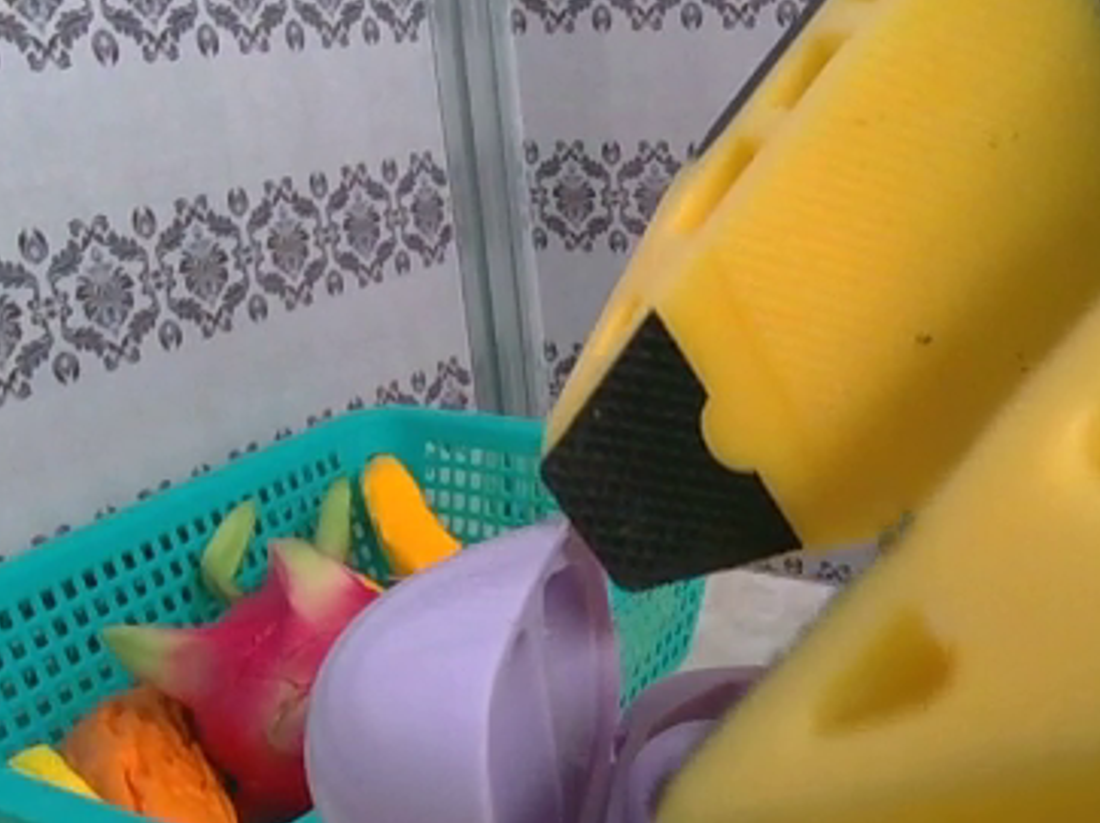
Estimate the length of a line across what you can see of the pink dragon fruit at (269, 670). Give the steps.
True size ≈ 9.0 cm
Opposite edges: (196, 727), (376, 587)
Apparent size = √((376 − 196)² + (727 − 587)²) = 228 px
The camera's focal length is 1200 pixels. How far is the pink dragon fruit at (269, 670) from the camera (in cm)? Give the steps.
Distance from the camera = focal length × true size ÷ apparent size = 1200 × 9.0 ÷ 228 = 47.4 cm
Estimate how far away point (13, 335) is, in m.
0.522
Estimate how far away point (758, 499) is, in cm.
9.9
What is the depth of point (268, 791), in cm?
46.6
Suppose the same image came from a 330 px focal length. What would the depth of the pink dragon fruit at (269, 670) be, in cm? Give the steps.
Distance from the camera = focal length × true size ÷ apparent size = 330 × 9.0 ÷ 228 = 13.0 cm
